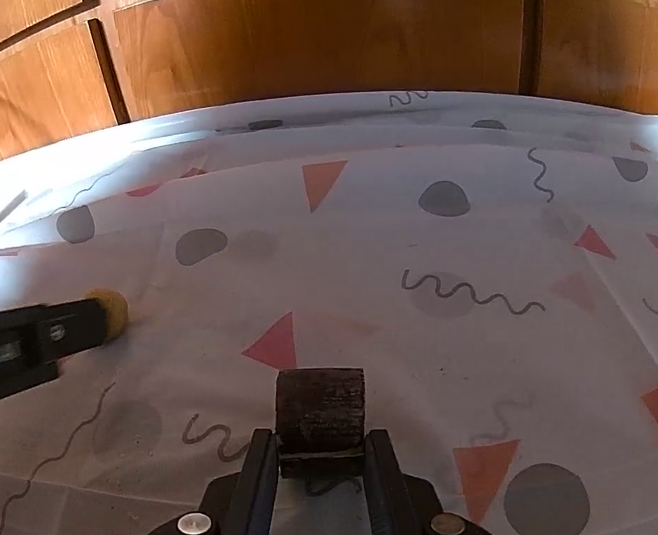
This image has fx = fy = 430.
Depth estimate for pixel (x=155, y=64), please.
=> 34.7 cm.
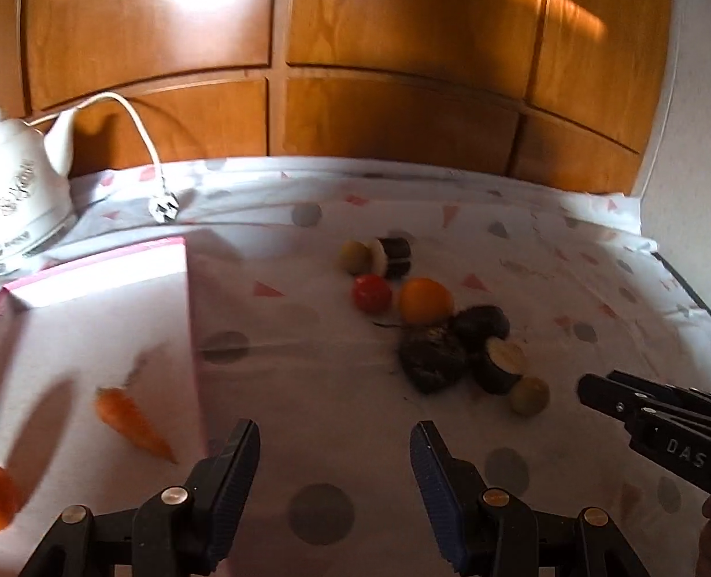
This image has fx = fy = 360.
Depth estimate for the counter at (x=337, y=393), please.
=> 19.6 cm.
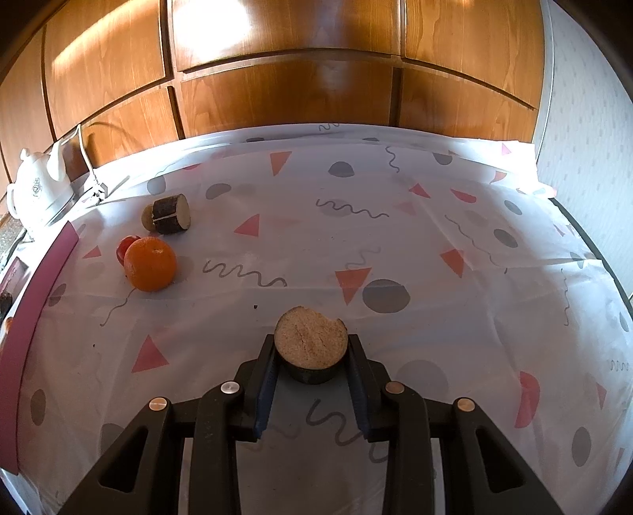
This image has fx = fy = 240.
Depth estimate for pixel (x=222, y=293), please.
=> 15.2 cm.
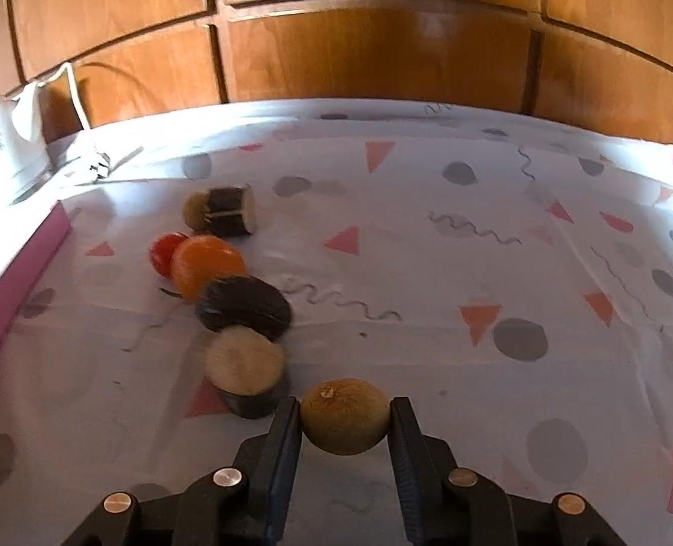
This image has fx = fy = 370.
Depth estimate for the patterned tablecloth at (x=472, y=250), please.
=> 22.7 cm.
